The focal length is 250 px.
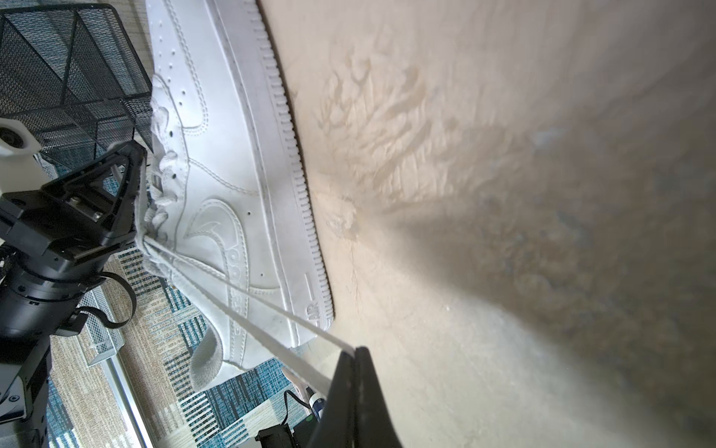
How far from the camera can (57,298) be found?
0.765 ft

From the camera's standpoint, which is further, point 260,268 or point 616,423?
point 260,268

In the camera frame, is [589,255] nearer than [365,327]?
Yes

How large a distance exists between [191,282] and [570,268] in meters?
0.184

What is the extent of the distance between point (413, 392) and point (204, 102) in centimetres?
20.0

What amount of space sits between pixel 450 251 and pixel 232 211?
0.134 metres

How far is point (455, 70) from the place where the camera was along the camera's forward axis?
2.56 inches

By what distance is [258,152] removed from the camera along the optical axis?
153mm

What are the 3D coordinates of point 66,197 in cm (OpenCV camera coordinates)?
(-25.5, -1.9, 22.3)

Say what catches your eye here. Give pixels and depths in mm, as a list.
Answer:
- shoe (232, 155): 154 mm

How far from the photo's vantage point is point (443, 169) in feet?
0.258

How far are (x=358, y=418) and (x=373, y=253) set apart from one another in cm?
7.7

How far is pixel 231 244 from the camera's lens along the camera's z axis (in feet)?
0.527

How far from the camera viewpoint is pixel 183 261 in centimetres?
15.9

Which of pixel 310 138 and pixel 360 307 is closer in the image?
pixel 310 138

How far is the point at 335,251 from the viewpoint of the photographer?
0.585ft

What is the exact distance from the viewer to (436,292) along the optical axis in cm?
10.0

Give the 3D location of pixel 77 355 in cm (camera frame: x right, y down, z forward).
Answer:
(-66.6, 30.3, 60.3)
